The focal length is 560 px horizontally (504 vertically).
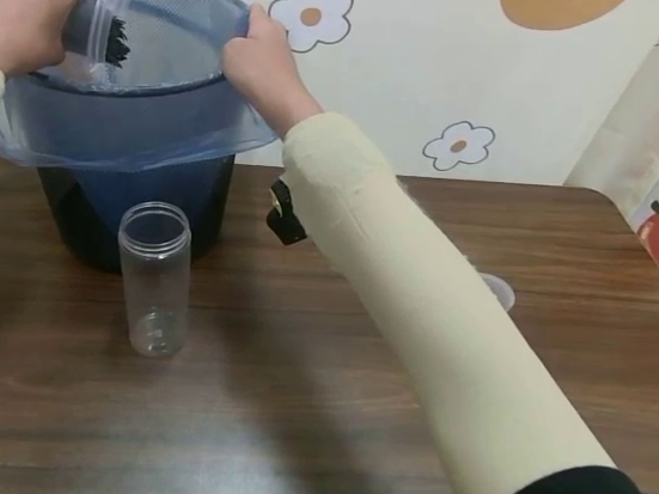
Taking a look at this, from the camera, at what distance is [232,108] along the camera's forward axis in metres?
0.43

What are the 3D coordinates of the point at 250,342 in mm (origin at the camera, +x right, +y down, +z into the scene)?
(-78, 103, 547)

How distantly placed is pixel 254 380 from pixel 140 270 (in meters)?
0.16

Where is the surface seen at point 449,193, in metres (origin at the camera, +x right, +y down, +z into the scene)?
(0.162, -0.082, 0.796)

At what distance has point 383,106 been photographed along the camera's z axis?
677mm

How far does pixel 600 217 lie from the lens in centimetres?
81.9

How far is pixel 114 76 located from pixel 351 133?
321 millimetres

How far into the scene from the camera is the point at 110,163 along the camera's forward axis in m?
0.42

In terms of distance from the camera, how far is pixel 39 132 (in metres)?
0.41

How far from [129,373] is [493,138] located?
21.26 inches

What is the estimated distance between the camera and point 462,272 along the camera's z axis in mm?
295

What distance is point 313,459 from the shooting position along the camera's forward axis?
477mm

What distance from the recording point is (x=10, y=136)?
1.358ft

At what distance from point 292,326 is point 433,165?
1.133 feet

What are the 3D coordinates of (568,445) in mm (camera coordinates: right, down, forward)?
(97, 91, 259)

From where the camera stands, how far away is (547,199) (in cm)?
82.8
